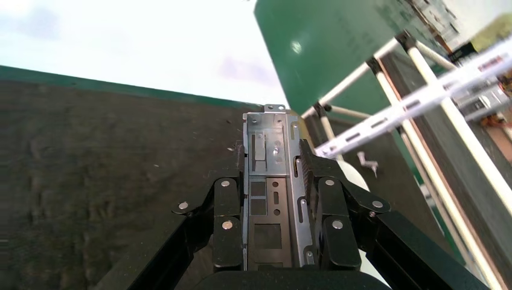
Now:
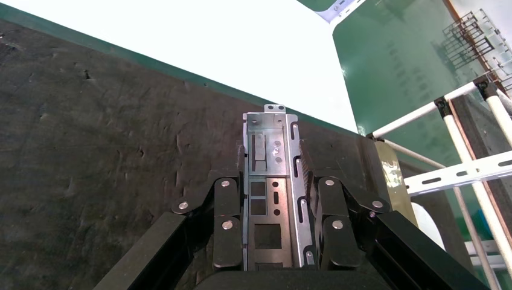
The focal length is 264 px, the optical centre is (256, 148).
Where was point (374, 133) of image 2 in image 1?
[321, 101]
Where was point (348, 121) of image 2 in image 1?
[275, 93]
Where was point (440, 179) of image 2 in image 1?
[356, 132]
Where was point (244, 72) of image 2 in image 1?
[152, 62]
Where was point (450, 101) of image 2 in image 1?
[379, 59]
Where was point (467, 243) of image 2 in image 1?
[421, 187]
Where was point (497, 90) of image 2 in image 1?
[418, 42]
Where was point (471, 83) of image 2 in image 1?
[394, 39]
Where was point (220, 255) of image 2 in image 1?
on the gripper
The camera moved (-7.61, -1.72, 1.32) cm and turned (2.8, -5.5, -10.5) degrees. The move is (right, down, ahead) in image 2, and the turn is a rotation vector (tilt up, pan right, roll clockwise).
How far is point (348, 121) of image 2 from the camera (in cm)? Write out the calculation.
Match in image 1: (275, 93)
Lens distortion: small
Without the rotation = (275, 93) rotated by (-2.8, 5.5, 10.5) degrees = (309, 112)
Parallax in x = 309 - 348 = -39 px
Pixels from centre = 309 - 256 = 53 px
Depth = (focal length · move right - pixels from centre · move ahead) / parallax = (264 · (-7.61) - 53 · 1.32) / (-39) = (-2009.04 - 69.96) / (-39) = -2079 / (-39) = 53.3 cm
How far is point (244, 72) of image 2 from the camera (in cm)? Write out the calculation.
Match in image 1: (152, 62)
Lens distortion: small
Without the rotation = (152, 62) rotated by (-2.8, 5.5, 10.5) degrees = (197, 64)
Parallax in x = 197 - 244 = -47 px
Pixels from centre = 197 - 256 = -59 px
Depth = (focal length · move right - pixels from centre · move ahead) / parallax = (264 · (-7.61) - (-59) · 1.32) / (-47) = (-2009.04 - (-77.88)) / (-47) = -1931.16 / (-47) = 41.1 cm
